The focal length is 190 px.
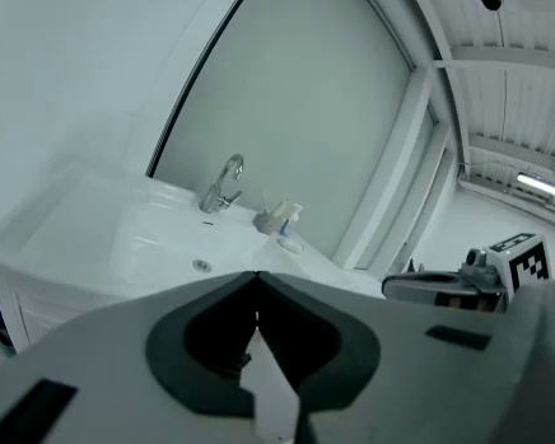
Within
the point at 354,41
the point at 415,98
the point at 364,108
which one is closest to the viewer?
the point at 354,41

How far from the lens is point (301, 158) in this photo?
1094 mm

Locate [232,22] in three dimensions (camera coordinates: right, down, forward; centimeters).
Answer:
(-18.1, -87.7, 54.7)

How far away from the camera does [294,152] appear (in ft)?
3.441

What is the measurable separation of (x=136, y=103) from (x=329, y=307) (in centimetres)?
73.2

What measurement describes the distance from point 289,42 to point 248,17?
0.252m

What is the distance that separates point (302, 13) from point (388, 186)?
1.444 metres

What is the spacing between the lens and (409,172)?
2043 millimetres

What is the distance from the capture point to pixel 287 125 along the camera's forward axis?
3.094ft

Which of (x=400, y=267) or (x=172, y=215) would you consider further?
(x=400, y=267)

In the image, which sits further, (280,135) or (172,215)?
(280,135)

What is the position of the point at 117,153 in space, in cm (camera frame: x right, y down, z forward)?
(-54.1, -21.0, 49.0)

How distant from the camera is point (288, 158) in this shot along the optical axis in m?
1.046

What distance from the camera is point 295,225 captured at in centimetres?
133.0

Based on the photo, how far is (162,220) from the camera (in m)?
0.572

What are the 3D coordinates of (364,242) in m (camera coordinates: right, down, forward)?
(0.776, 0.199, 1.700)

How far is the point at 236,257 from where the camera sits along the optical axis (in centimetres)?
79.0

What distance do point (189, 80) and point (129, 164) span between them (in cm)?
42.7

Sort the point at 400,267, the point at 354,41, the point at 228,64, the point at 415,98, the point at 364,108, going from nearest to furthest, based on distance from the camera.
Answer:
the point at 228,64 → the point at 354,41 → the point at 364,108 → the point at 415,98 → the point at 400,267

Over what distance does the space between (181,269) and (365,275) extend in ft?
6.709

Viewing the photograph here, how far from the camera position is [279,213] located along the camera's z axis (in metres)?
0.911

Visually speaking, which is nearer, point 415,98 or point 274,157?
point 274,157

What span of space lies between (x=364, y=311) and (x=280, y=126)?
100.7 centimetres
